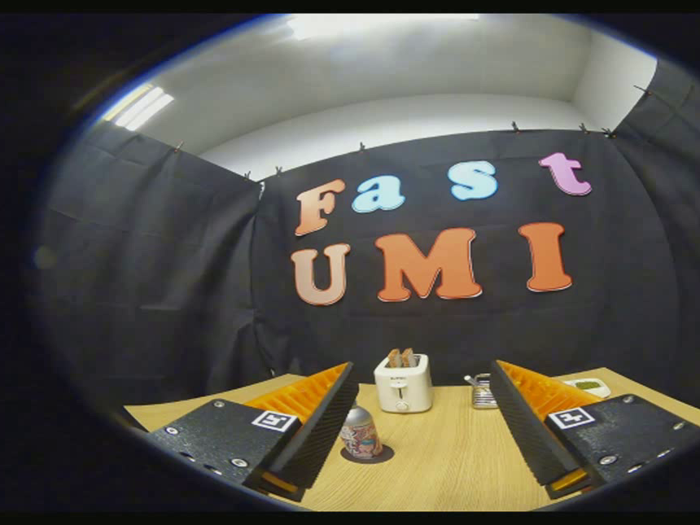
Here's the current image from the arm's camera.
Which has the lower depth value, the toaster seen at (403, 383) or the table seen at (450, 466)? the table
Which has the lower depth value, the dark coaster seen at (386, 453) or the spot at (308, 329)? the dark coaster seen at (386, 453)
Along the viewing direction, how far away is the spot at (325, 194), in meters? about 1.179 meters
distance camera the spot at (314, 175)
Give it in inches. about 49.0 inches
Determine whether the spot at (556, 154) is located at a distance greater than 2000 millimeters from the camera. no
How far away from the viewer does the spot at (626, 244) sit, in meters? about 0.563 meters
